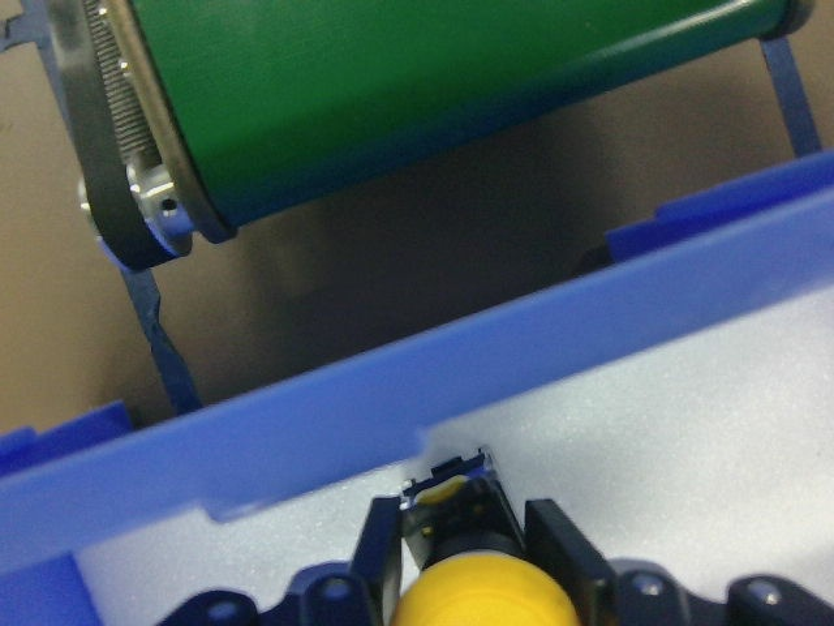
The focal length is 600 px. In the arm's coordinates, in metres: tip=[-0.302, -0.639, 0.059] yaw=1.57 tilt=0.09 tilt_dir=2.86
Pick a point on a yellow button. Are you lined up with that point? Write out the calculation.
Yellow button: at (485, 587)
Where the gripper would land: (450, 477)
Error right in the image: about -0.001 m
Error up in the image: about 0.009 m, ignoring height (the point only appears below the landing spot because of the viewpoint)
Image right, in the arm's axes = (cos(yaw), sin(yaw)) = (cos(1.57), sin(1.57)) = (0.001, 1.000)
Image up, in the arm's axes = (-sin(yaw), cos(yaw)) = (-1.000, 0.001)
Move = error right * image right + error up * image up = -0.001 * (0.001, 1.000) + 0.009 * (-1.000, 0.001) = (-0.009, -0.001) m
New position = tip + move = (-0.302, -0.639) + (-0.009, -0.001) = (-0.311, -0.640) m
Length of the move = sqrt((-0.009)^2 + (-0.001)^2) = 0.009 m
Lined up (within 0.02 m)? 0.009 < 0.02, so yes
